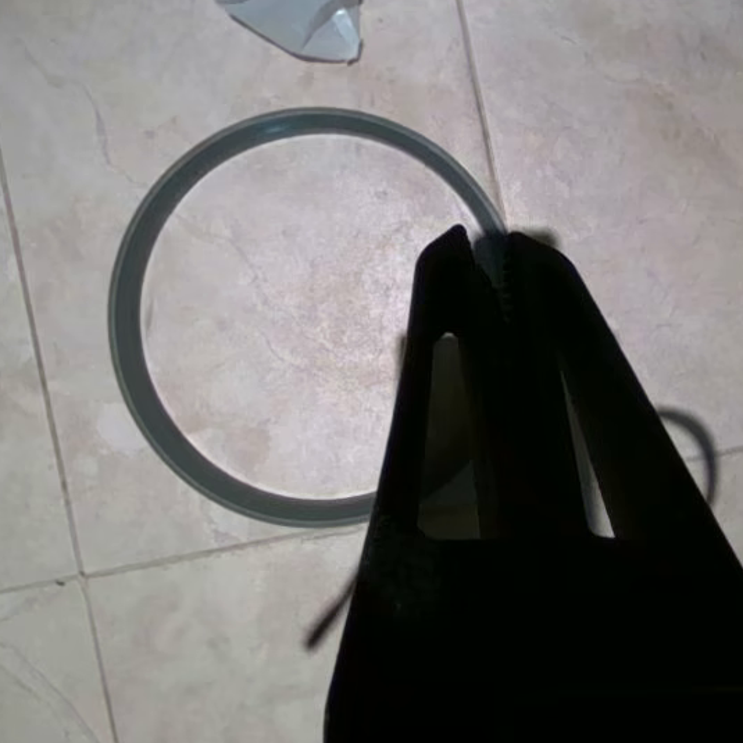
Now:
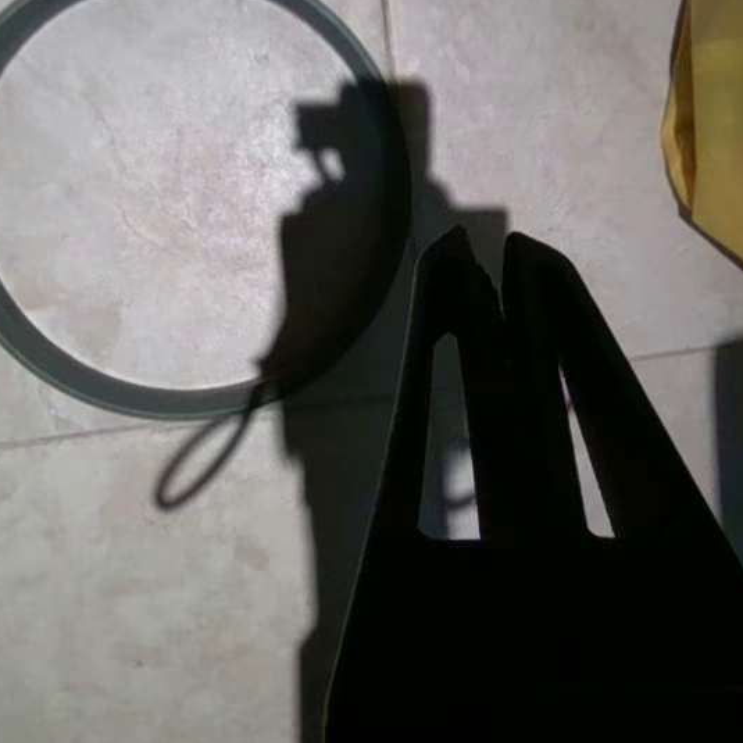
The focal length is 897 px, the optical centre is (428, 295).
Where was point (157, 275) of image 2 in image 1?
[299, 394]
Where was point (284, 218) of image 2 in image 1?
[409, 334]
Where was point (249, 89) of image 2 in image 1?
[371, 222]
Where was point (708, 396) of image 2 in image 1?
out of view
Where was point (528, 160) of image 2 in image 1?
[631, 262]
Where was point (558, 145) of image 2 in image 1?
[659, 245]
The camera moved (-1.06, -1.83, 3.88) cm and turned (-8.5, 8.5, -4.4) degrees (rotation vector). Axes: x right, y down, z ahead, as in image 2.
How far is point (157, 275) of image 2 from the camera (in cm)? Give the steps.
In image 1: (299, 394)
Lens distortion: small
Corrected for the turn = (299, 394) rotated by (8.5, -8.5, 4.4) degrees = (158, 246)
Parallax in y = 246 - 275 = -29 px
Pixels from centre = 246 - 295 = -49 px
Depth = (focal length * move down - pixels from centre * move ahead) / parallax = (897 * (-1.83) - (-49) * 3.88) / (-29) = (-1641.51 - (-190.12)) / (-29) = -1451.39 / (-29) = 50.0 cm
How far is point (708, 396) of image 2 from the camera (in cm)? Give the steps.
In image 1: out of view, so can't triangulate
Estimated depth ~ 56.6 cm
